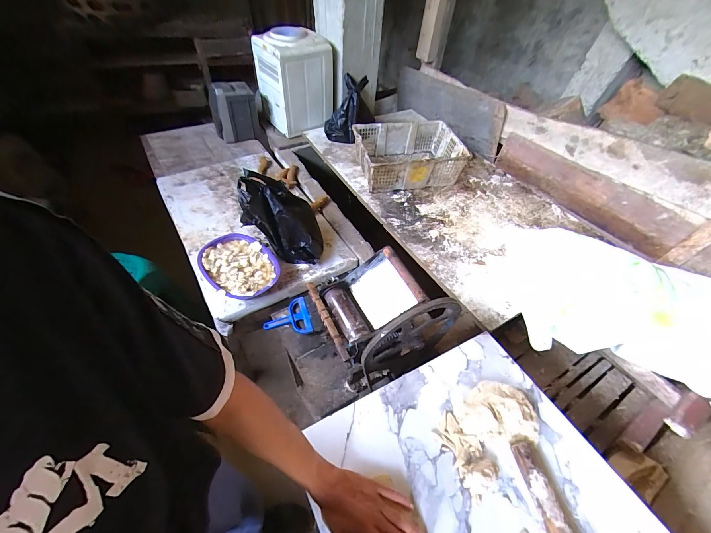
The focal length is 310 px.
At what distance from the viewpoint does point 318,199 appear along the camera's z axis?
54.52 inches

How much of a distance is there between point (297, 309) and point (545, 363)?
898mm

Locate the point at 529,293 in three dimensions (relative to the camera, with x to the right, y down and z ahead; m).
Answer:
(0.602, 0.093, 1.066)

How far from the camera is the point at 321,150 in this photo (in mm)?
1665

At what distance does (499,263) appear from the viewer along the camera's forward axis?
1.18m

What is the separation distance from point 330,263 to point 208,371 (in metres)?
0.85

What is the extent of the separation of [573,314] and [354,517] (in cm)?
88.2

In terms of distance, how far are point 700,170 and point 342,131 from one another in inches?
57.85

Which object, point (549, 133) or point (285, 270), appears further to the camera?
point (549, 133)

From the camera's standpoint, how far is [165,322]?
283mm

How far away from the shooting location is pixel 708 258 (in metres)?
1.13

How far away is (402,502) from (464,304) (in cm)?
66.9

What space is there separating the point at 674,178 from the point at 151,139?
2315mm

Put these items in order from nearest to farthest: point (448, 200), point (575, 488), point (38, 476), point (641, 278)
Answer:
point (38, 476), point (575, 488), point (641, 278), point (448, 200)

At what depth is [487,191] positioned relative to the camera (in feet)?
4.93

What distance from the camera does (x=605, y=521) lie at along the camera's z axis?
0.51m

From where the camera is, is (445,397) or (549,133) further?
(549,133)

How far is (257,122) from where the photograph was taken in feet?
5.21

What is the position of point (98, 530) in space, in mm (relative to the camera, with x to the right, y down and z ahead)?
(-220, 226, 264)

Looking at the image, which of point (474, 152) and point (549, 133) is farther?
point (474, 152)

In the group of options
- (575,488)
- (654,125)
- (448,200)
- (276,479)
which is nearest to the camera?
(575,488)

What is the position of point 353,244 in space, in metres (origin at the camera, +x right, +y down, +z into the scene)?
(-0.007, -0.086, 1.228)

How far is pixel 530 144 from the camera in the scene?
59.02 inches
